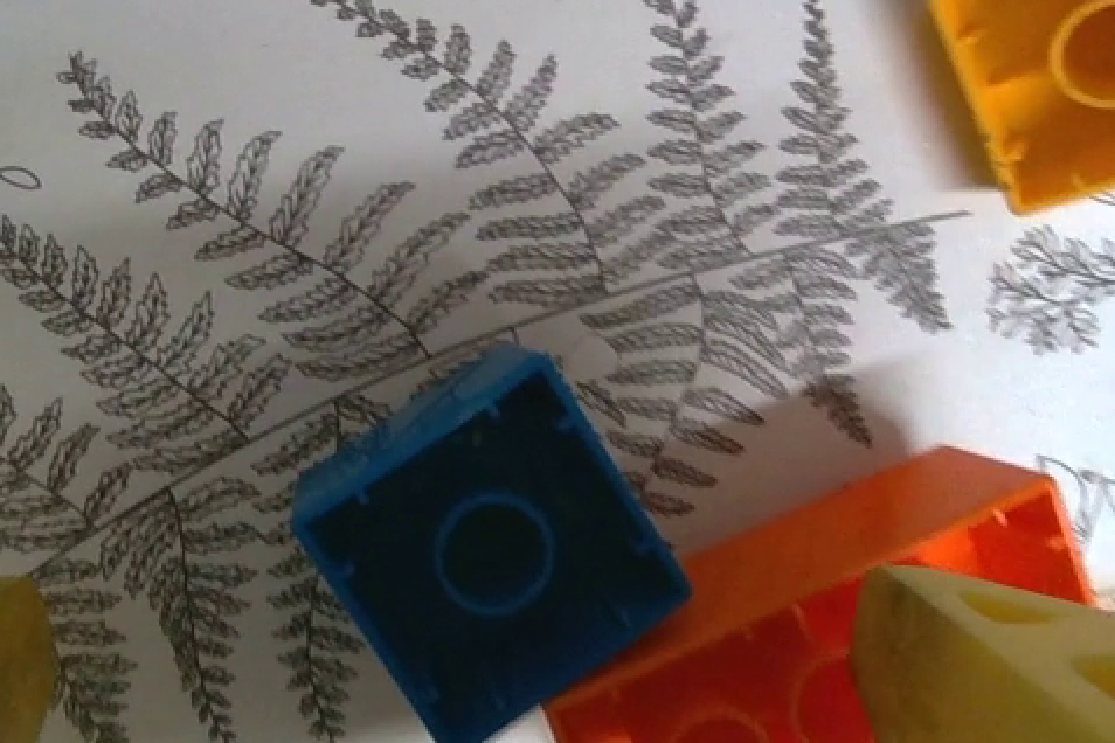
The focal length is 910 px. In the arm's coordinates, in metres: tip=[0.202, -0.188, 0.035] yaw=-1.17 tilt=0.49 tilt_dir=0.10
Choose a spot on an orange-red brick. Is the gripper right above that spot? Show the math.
Orange-red brick: pixel (802, 681)
Where the gripper would land: (444, 600)
Gap right in the image ~ 0.041 m
Gap up in the image ~ -0.012 m
Image right, in the arm's axes = (cos(yaw), sin(yaw)) = (cos(-1.17), sin(-1.17)) = (0.390, -0.921)
Image up, in the arm's axes = (-sin(yaw), cos(yaw)) = (0.921, 0.390)
Move = gap right * image right + gap up * image up = 0.041 * (0.390, -0.921) + (-0.012) * (0.921, 0.390) = (0.005, -0.042) m
Target = tip + move = (0.202, -0.188) + (0.005, -0.042) = (0.207, -0.230) m
Distance to move = sqrt(0.005**2 + (-0.042)**2) = 0.042 m
Lined up (within 0.02 m)? 0.042 >= 0.02, so no
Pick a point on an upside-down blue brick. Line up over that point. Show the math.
Upside-down blue brick: pixel (492, 552)
Where the gripper would land: (444, 600)
Gap right in the image ~ 0.005 m
Gap up in the image ~ 0.004 m
Image right, in the arm's axes = (cos(yaw), sin(yaw)) = (cos(-1.17), sin(-1.17)) = (0.390, -0.921)
Image up, in the arm's axes = (-sin(yaw), cos(yaw)) = (0.921, 0.390)
Move = gap right * image right + gap up * image up = 0.005 * (0.390, -0.921) + 0.004 * (0.921, 0.390) = (0.006, -0.003) m
Target = tip + move = (0.202, -0.188) + (0.006, -0.003) = (0.208, -0.191) m
Distance to move = sqrt(0.006**2 + (-0.003)**2) = 0.007 m
Lined up already (within 0.02 m)? 0.007 < 0.02, so yes
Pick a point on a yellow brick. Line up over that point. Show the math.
Yellow brick: pixel (1057, 59)
Where the gripper would land: (444, 600)
Gap right in the image ~ 0.079 m
Gap up in the image ~ 0.060 m
Image right, in the arm's axes = (cos(yaw), sin(yaw)) = (cos(-1.17), sin(-1.17)) = (0.390, -0.921)
Image up, in the arm's axes = (-sin(yaw), cos(yaw)) = (0.921, 0.390)
Move = gap right * image right + gap up * image up = 0.079 * (0.390, -0.921) + 0.060 * (0.921, 0.390) = (0.086, -0.049) m
Target = tip + move = (0.202, -0.188) + (0.086, -0.049) = (0.288, -0.237) m
Distance to move = sqrt(0.086**2 + (-0.049)**2) = 0.099 m
Lined up already (within 0.02 m)? 0.099 >= 0.02, so no
